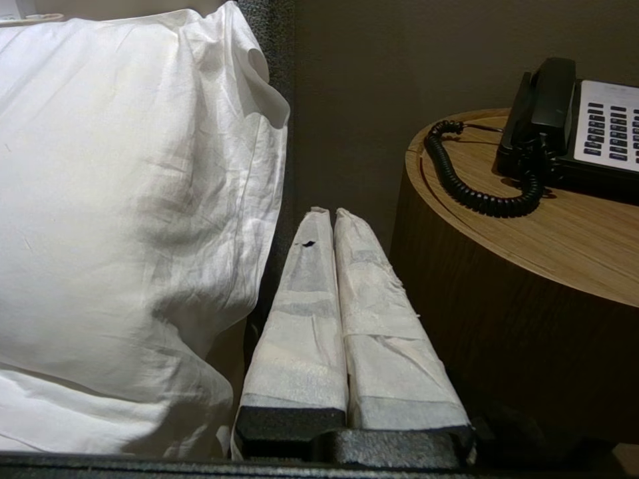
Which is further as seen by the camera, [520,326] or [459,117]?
[459,117]

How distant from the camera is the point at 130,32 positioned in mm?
407

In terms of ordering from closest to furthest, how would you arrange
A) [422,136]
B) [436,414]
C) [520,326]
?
1. [436,414]
2. [520,326]
3. [422,136]

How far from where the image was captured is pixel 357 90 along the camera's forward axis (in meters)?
0.716

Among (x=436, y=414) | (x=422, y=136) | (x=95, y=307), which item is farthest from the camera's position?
(x=422, y=136)

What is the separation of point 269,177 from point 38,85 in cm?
21.3

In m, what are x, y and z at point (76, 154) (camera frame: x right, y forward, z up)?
(-0.179, 0.311, 0.063)

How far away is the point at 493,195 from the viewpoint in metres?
0.449

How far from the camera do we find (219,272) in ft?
1.138

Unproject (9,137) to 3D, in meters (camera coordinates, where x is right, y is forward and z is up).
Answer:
(-0.233, 0.312, 0.077)

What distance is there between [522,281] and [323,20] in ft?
1.608

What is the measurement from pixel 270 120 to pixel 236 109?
0.036 metres

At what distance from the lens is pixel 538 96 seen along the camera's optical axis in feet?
1.573

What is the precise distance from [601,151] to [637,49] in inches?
13.47

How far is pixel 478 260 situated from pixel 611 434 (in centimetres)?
20.4

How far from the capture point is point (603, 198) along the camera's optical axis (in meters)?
0.450

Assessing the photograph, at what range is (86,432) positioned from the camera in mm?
246

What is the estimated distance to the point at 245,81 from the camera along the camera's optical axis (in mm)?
406

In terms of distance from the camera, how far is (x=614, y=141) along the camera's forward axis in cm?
46.4

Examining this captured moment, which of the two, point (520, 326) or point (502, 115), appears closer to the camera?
point (520, 326)

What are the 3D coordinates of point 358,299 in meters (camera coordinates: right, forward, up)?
(0.009, 0.093, -0.013)

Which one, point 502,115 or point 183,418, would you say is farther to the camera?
point 502,115

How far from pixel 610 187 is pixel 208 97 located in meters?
0.403
